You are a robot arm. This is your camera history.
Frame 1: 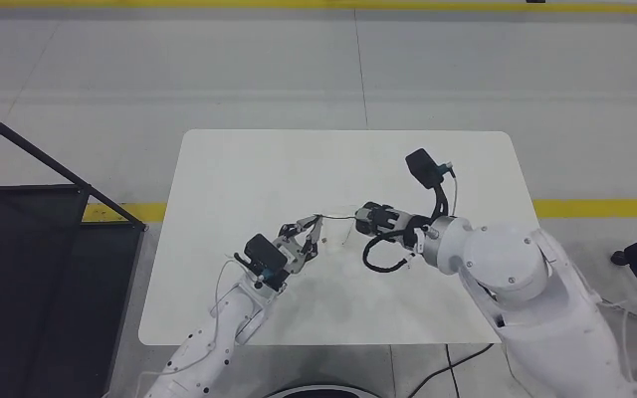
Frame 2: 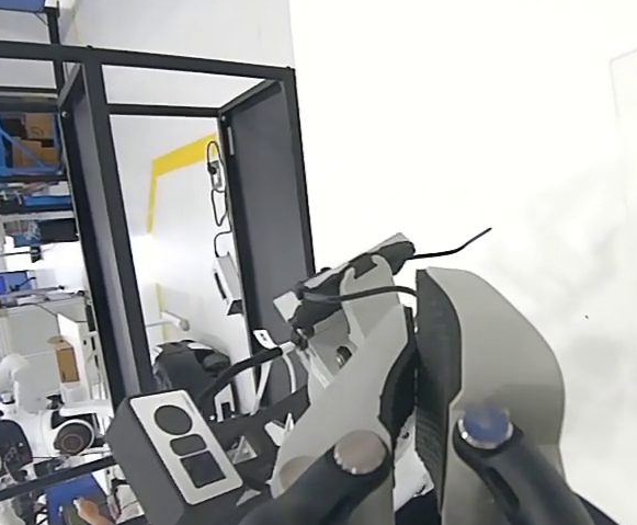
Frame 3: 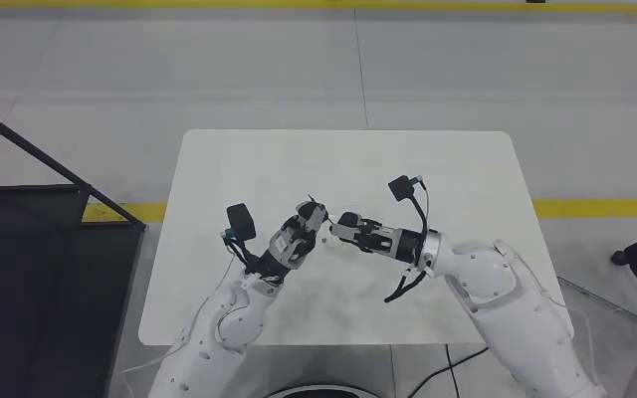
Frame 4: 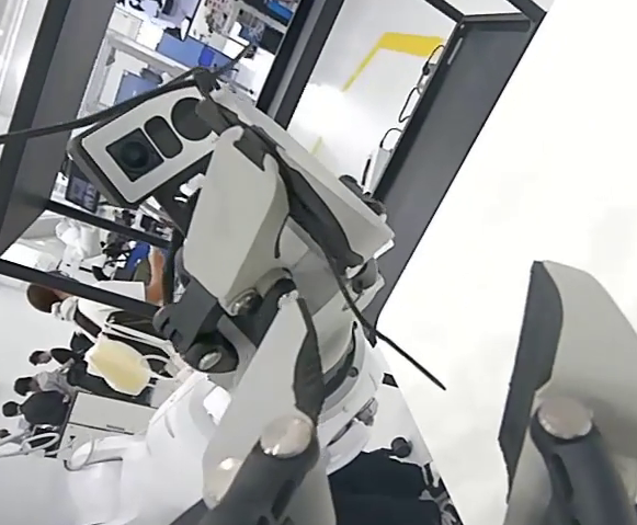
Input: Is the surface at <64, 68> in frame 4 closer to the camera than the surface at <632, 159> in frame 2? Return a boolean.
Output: False
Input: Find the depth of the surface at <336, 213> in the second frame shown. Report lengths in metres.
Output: About 0.617 m.
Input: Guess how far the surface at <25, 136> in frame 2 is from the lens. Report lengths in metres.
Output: About 4.781 m.
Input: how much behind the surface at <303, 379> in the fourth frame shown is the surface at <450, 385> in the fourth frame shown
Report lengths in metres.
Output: About 0.353 m.
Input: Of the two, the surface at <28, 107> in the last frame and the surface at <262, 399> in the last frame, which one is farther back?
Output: The surface at <28, 107> in the last frame.
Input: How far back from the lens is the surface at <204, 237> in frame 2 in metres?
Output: About 3.196 m.
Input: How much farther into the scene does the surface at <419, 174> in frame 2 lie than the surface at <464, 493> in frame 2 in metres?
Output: About 0.404 m.
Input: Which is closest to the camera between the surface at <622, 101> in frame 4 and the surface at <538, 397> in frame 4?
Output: The surface at <538, 397> in frame 4.
